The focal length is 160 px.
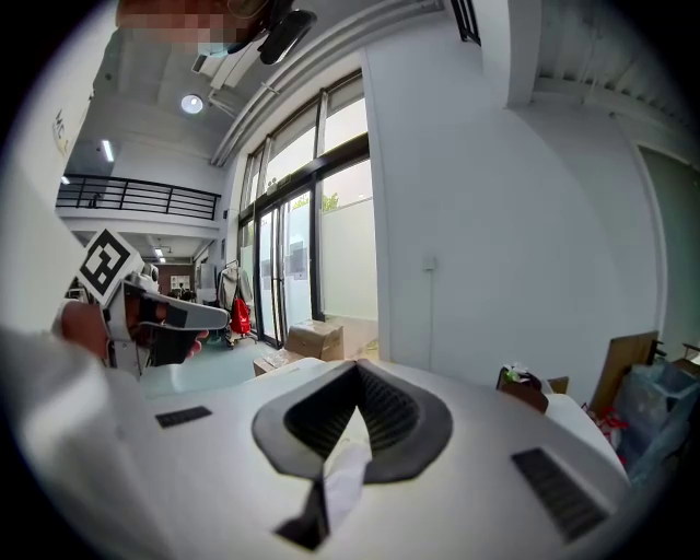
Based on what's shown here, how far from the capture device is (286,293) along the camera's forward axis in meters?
2.231

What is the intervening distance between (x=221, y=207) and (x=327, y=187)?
330.1 centimetres

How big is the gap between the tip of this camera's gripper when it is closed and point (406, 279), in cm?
102.5

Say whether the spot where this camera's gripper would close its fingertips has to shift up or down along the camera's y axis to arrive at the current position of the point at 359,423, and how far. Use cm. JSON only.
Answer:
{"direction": "down", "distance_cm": 36.0}

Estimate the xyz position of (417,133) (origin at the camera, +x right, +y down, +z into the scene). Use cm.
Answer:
(47.3, -109.4, 96.5)

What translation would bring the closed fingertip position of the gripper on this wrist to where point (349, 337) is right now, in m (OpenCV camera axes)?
(-0.044, 0.549, 1.541)

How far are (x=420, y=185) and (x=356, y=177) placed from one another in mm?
862

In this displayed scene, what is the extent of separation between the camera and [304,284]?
2.004m

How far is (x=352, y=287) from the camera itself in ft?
5.326

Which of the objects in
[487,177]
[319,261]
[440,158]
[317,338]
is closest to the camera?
[487,177]

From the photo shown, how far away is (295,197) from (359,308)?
1.729m

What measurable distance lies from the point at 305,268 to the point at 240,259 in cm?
211.8

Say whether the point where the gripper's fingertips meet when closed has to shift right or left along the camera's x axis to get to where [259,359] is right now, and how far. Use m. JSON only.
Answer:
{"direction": "left", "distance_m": 0.784}

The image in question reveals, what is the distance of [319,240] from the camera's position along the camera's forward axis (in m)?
1.851

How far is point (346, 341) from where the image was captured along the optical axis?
167.0 centimetres

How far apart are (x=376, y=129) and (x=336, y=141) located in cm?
88.2

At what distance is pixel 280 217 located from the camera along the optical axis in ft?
7.341

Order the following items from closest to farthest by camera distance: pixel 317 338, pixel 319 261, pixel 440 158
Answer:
pixel 440 158 → pixel 317 338 → pixel 319 261

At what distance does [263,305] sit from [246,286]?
0.443 meters

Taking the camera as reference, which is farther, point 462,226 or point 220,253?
point 220,253

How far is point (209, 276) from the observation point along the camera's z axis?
3.262 metres

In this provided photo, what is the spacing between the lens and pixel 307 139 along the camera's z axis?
200.4 cm

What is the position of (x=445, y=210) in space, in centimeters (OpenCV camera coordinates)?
(57.1, -42.8, 91.7)

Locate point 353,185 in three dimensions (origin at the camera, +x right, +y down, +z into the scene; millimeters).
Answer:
(-6, -986, 1607)

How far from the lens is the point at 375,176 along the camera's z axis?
1.150 m

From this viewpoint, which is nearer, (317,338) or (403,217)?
(403,217)

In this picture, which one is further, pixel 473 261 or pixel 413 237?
pixel 413 237
